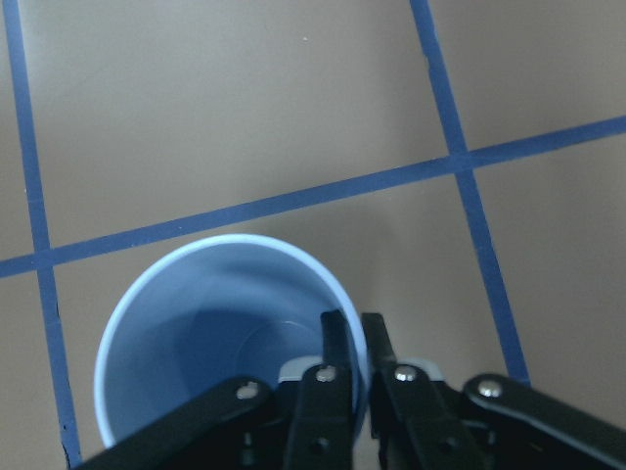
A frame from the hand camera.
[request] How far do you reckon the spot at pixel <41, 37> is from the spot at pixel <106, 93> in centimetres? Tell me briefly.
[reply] They're about 5.5cm apart.
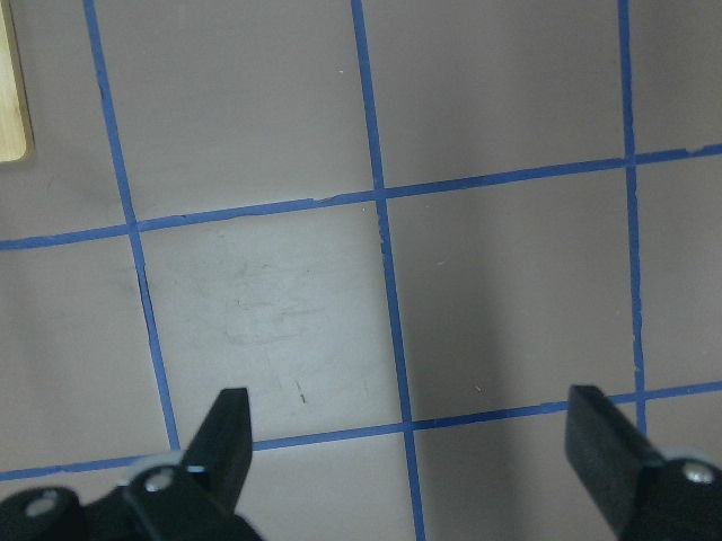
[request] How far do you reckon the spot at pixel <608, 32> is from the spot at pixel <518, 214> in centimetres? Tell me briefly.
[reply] They're about 18.3cm apart.
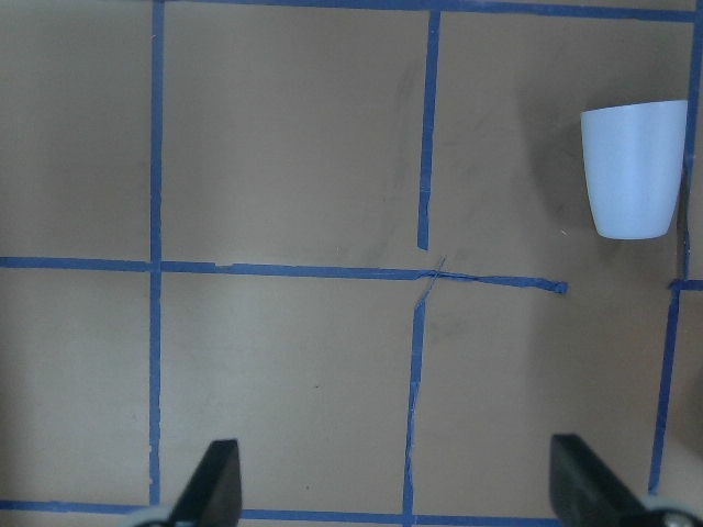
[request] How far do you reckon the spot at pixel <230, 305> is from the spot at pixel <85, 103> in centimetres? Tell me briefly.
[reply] They're about 22.2cm apart.
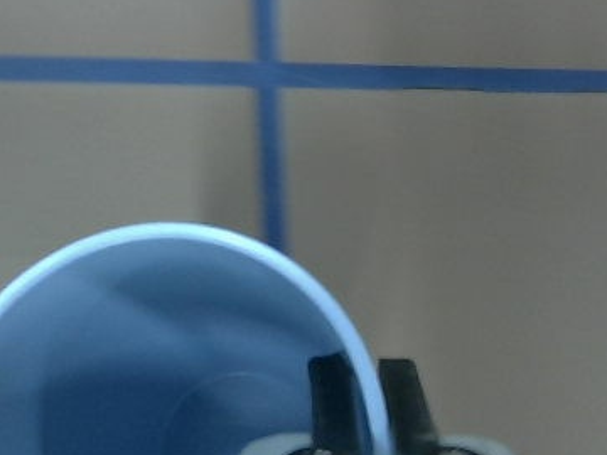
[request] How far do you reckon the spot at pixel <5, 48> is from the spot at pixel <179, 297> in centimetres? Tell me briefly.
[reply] They're about 15.9cm apart.
